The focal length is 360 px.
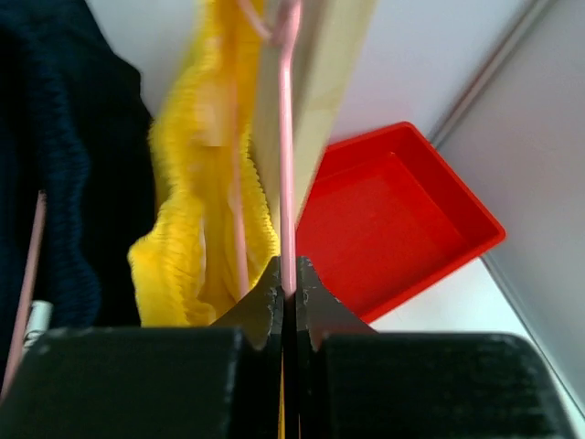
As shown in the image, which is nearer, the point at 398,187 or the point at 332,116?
the point at 332,116

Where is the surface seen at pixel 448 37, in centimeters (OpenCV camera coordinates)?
(23.0, -26.6, 52.9)

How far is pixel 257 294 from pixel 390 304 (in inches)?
17.61

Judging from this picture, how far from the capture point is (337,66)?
111mm

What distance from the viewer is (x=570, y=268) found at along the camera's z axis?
0.56 meters

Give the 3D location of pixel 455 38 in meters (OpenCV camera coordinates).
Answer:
(0.245, -0.268, 0.539)

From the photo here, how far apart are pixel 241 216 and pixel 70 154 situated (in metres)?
0.09

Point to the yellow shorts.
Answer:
(196,229)

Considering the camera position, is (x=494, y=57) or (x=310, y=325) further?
(x=494, y=57)

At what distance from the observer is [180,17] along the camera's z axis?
1.194 ft

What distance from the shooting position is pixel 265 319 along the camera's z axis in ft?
0.27

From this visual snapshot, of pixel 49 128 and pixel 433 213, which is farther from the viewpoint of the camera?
pixel 433 213

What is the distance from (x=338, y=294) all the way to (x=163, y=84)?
1.255 ft

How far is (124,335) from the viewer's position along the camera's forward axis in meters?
0.03

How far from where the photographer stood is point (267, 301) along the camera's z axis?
0.09m

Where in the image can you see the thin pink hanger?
(288, 183)

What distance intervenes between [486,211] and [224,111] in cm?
53.6

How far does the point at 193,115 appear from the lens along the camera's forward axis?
0.660 ft

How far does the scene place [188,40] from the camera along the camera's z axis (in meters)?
0.39
